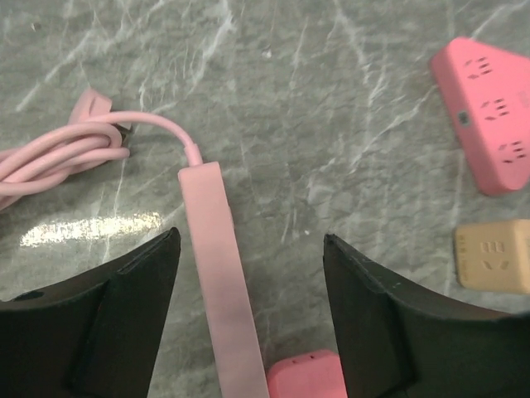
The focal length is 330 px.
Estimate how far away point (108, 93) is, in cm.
24.4
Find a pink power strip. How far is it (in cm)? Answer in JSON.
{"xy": [483, 79], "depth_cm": 29.5}
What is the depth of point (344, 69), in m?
0.300
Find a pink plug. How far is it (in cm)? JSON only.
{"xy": [311, 375], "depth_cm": 20.8}
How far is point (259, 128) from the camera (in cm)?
26.9
